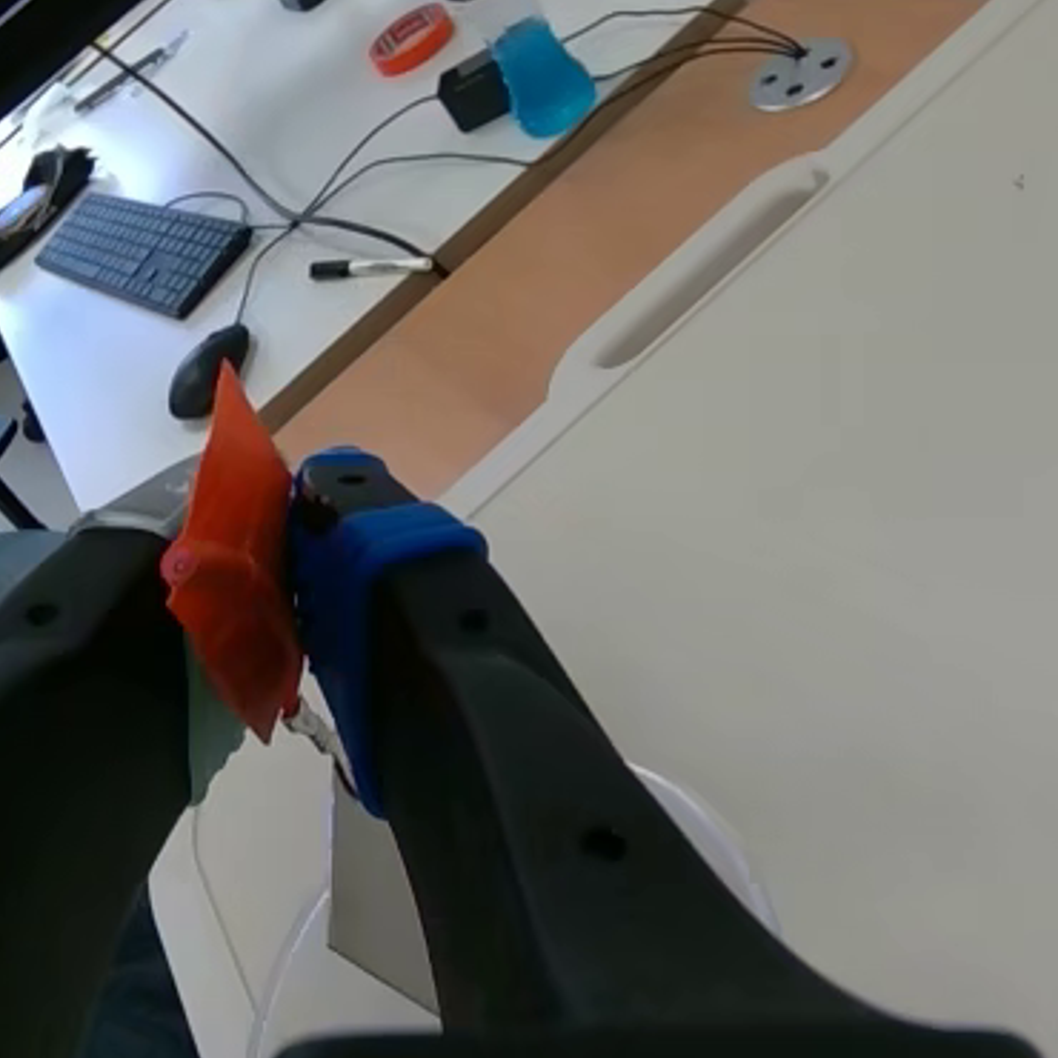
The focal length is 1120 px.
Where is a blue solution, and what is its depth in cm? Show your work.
Pixel: (550, 87)
Opposite edges: (501, 34), (575, 125)
Size in pixels = √((575 - 501)² + (125 - 34)²) = 117 px
Physical size ≈ 9.2 cm
Distance from the camera = focal length · physical size / size in pixels = 1120 · 9.2 / 117 = 88.1 cm
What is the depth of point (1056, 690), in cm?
24.8
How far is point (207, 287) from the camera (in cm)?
105.8
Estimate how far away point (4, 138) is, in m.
1.757
